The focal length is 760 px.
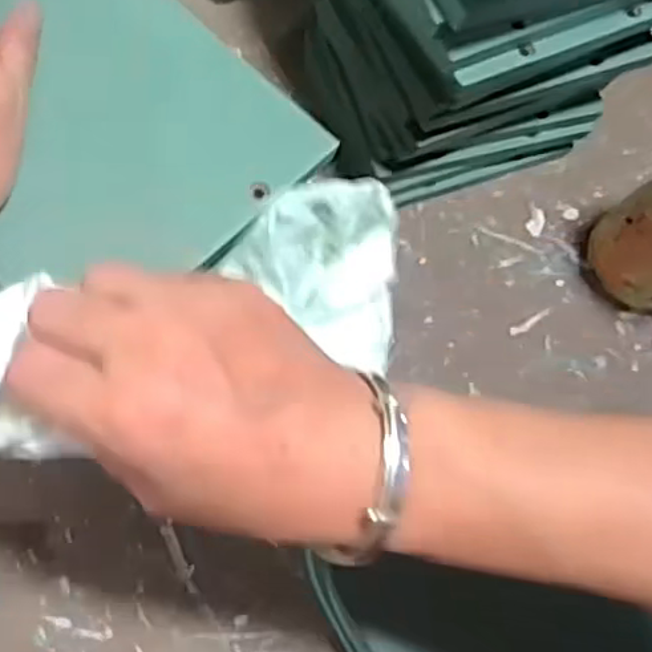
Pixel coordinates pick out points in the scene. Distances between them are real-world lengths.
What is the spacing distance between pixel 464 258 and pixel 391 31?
16.0 centimetres

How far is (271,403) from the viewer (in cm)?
23.3

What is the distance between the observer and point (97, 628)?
1.329 feet

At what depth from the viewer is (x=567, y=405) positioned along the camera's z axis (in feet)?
1.680

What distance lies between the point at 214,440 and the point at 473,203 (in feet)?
1.209

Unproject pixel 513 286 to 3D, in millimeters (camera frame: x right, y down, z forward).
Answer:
(113, -26, 533)

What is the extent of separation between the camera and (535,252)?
1.798ft

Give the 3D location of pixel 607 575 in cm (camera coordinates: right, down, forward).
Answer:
(7.5, 7.0, 24.1)

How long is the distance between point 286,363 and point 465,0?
22.3 cm

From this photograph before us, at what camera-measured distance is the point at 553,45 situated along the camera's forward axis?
1.413 ft

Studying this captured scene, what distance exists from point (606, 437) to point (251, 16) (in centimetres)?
42.5

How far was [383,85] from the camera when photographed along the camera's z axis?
18.64 inches

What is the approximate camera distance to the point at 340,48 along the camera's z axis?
499 mm

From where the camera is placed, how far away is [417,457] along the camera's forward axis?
0.793ft

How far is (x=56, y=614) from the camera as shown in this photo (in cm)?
40.2

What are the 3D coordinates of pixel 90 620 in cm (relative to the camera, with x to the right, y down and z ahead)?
(-13.1, 16.3, 40.5)
